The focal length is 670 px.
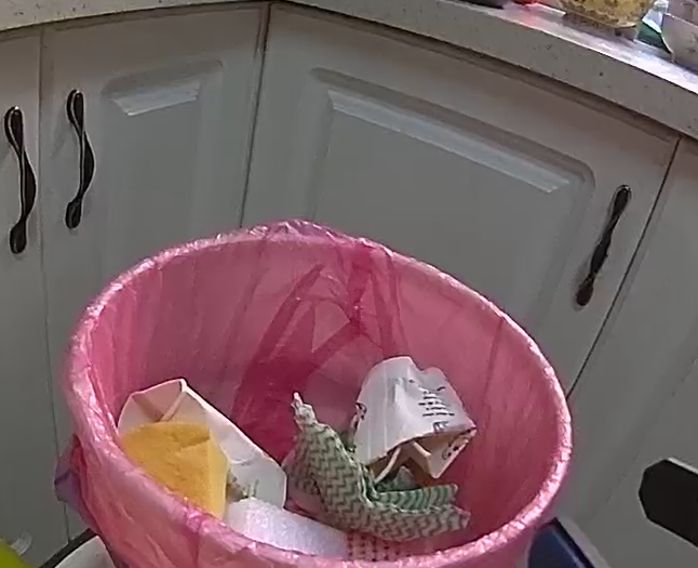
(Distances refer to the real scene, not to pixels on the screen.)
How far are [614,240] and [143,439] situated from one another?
487 mm

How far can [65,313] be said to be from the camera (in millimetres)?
608

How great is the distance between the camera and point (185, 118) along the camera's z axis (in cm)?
66.1

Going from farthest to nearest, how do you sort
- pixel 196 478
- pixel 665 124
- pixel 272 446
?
pixel 665 124 → pixel 272 446 → pixel 196 478

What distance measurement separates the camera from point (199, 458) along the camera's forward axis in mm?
307

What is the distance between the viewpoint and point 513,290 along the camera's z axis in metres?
0.69

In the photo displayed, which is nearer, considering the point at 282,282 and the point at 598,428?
the point at 282,282

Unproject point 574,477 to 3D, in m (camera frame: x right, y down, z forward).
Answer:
(0.269, 0.219, 0.728)

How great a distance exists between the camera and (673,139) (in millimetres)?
549

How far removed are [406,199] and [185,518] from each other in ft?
1.78

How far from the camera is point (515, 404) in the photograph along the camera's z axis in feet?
1.15

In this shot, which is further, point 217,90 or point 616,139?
point 217,90

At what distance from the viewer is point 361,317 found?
418mm

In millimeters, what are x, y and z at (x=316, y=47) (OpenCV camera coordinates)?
(-30, -256, 691)

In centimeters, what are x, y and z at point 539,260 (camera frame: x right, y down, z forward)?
(19.4, -2.6, 66.0)

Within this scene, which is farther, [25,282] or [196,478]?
[25,282]

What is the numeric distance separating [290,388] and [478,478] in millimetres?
148

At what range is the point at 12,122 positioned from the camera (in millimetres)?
462

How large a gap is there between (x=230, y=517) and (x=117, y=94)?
1.347ft

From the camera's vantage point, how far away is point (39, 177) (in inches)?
20.31

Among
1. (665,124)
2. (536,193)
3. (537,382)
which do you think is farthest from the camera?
(536,193)

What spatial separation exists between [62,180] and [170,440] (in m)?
0.33

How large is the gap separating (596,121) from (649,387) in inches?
10.80
